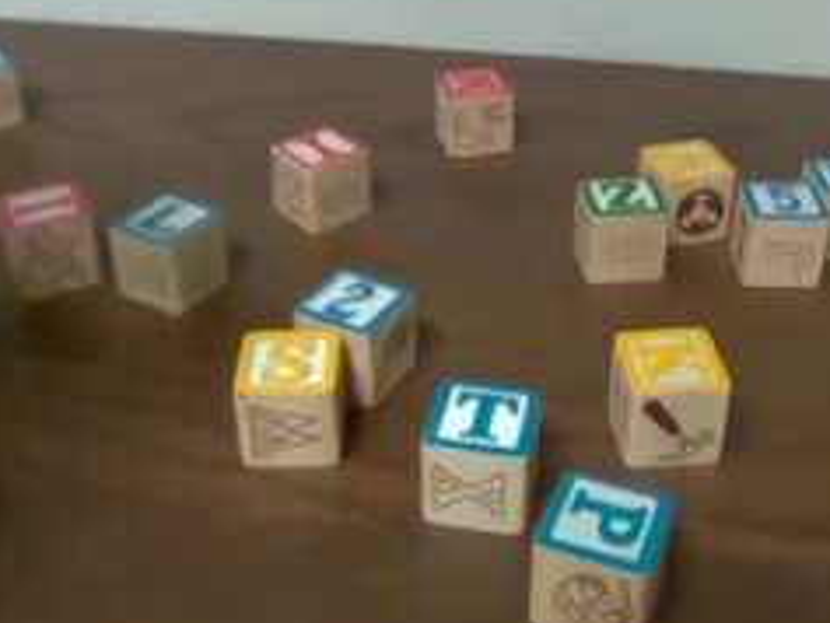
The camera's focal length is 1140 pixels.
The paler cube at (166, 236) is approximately 4 cm in width.
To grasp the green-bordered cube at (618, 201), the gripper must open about 3 cm.
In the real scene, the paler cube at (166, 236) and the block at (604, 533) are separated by 20 cm, point to point.
